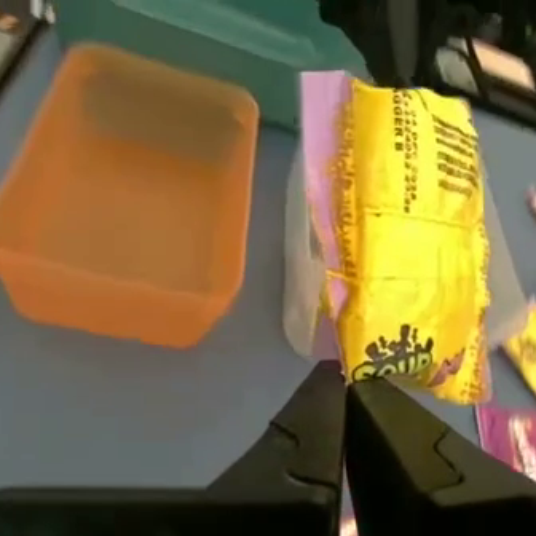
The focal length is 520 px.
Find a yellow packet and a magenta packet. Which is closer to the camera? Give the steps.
Yellow packet: pixel (409, 201), depth ≈ 10.8 cm
Magenta packet: pixel (519, 431), depth ≈ 36.7 cm
Comparison: 10.8 < 36.7
Closer to the camera: yellow packet
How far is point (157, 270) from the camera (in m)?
0.337
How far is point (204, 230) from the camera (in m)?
0.369
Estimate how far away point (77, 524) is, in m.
0.035
